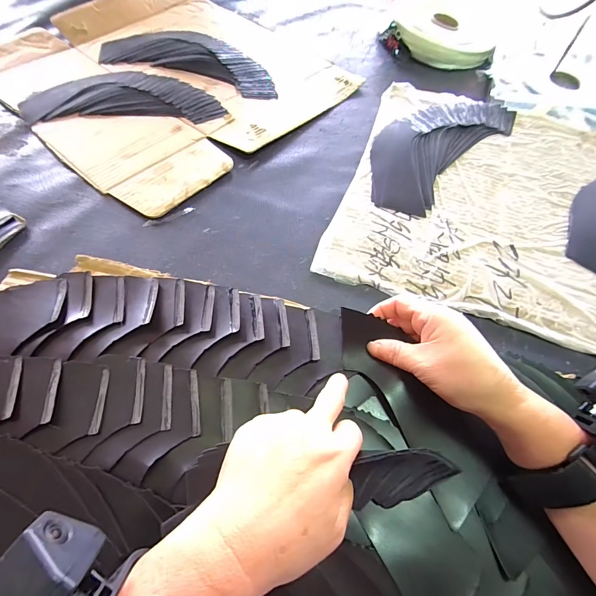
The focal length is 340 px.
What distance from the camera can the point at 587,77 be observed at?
0.539 metres

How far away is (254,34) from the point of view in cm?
58.5

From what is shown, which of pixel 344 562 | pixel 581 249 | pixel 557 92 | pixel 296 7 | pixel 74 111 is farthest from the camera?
pixel 296 7

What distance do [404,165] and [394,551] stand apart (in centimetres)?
38.1

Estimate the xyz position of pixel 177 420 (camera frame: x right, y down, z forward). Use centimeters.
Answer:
(-8.8, 8.9, 24.8)

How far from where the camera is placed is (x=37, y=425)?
240 mm

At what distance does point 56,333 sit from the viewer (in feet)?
0.917

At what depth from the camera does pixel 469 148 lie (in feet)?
1.437

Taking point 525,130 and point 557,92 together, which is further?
point 557,92

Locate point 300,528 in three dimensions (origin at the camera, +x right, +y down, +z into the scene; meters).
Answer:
(0.001, 0.110, 0.162)

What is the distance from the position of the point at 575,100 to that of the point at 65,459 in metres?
0.744

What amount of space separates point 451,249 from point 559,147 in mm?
249

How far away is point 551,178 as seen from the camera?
421mm

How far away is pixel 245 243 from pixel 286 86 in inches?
11.69

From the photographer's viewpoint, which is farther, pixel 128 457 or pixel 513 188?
pixel 513 188

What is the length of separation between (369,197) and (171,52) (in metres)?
0.410

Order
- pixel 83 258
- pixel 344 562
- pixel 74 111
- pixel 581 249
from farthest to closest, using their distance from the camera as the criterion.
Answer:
pixel 74 111 > pixel 581 249 > pixel 83 258 > pixel 344 562

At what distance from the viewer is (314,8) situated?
0.648m

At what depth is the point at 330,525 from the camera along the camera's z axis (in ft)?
0.566

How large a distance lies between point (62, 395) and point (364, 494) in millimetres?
229

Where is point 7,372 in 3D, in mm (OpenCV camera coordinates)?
(-223, 57, 261)

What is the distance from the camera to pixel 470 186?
408 millimetres

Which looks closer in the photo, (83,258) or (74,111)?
(83,258)
